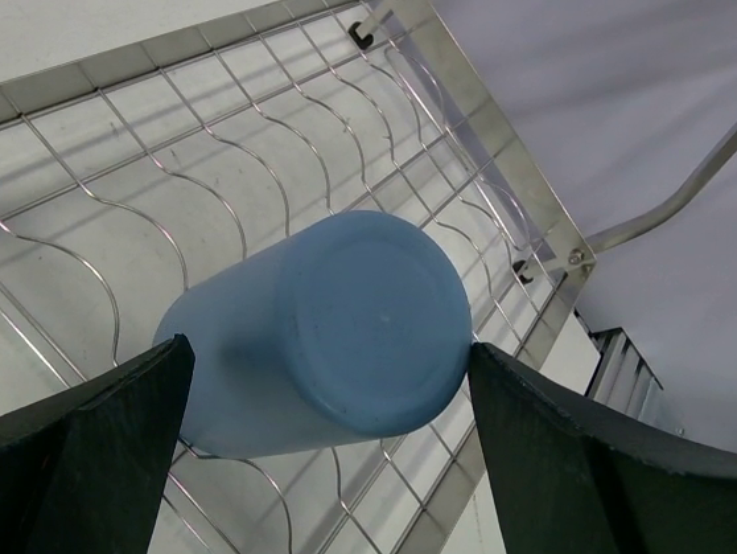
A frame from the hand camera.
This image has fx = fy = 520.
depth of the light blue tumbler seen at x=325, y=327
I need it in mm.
Its depth is about 123 millimetres.
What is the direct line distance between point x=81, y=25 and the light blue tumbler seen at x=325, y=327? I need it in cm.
Straight line: 29.1 centimetres.
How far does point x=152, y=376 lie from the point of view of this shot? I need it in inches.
Maybe 4.7 inches.
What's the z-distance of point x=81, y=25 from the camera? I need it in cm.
Looks like 30.3 centimetres.
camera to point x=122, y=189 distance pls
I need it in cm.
Approximately 29.1 centimetres.
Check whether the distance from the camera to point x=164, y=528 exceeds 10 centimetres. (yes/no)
yes
